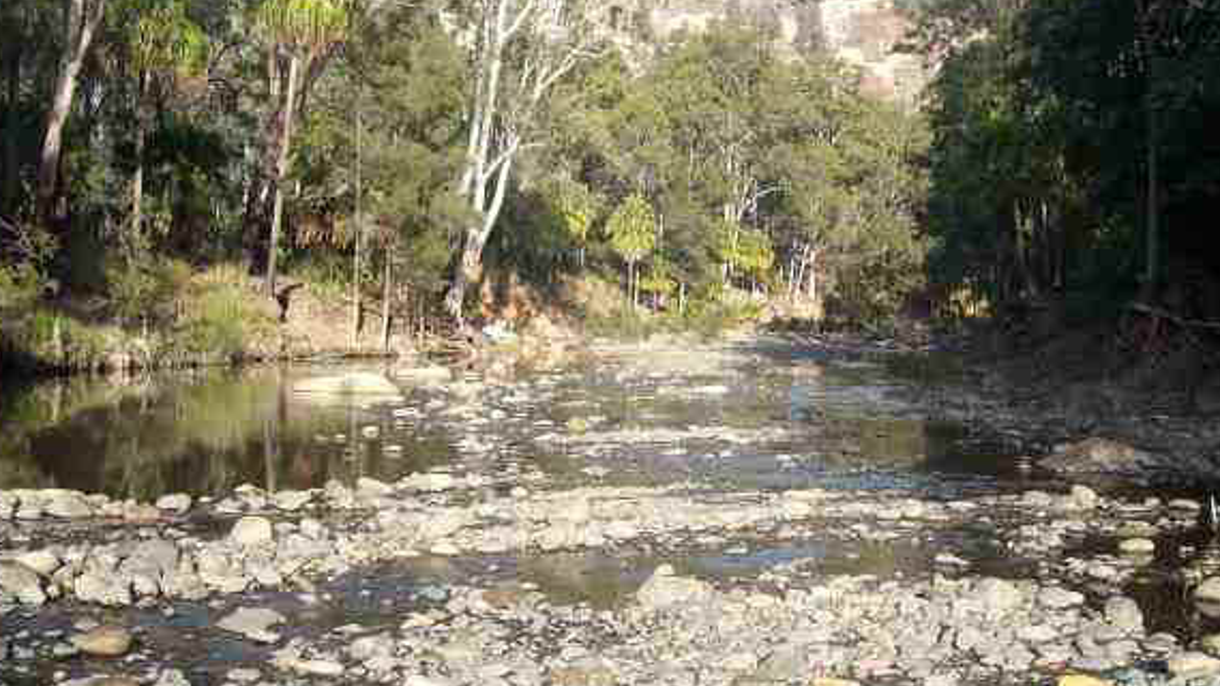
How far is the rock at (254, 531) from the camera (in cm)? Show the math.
Edges: (230, 532), (273, 532)
Physical size ~ 34.5 cm
Size in the image = 273 - 230 = 43 px
Focal length ~ 1220 px
Depth = focal length * physical size / size in the image = 1220 * 34.5 / 43 = 978.8 cm
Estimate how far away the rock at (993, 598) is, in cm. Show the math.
Edges: (969, 596), (1024, 596)
Physical size ~ 36.2 cm
Size in the image = 1024 - 969 = 55 px
Depth = focal length * physical size / size in the image = 1220 * 36.2 / 55 = 803.0 cm
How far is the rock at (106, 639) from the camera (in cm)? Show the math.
Edges: (72, 640), (132, 640)
Physical size ~ 34.0 cm
Size in the image = 132 - 72 = 60 px
Depth = focal length * physical size / size in the image = 1220 * 34.0 / 60 = 691.3 cm
